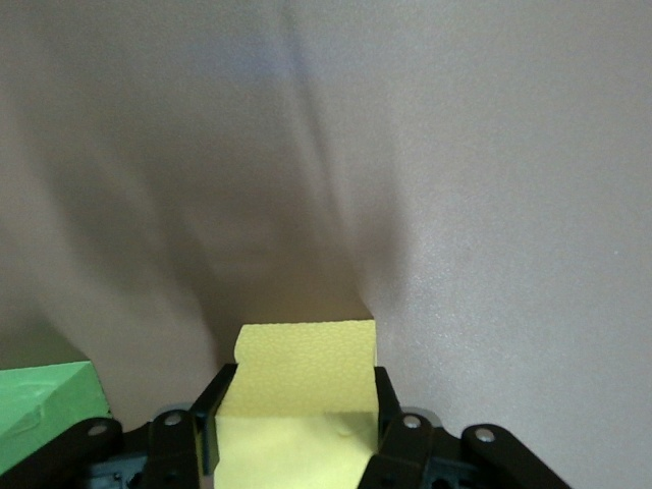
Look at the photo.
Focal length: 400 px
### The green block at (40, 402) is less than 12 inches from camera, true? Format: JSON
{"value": true}

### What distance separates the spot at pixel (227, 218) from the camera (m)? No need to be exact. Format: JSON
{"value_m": 0.16}

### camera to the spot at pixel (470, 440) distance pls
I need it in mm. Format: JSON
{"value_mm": 106}

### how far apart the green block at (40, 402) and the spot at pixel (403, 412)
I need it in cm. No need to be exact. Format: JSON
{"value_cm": 14}

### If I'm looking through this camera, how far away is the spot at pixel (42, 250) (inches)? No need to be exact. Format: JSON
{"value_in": 7}

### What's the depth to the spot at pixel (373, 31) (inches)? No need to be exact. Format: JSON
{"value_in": 6}

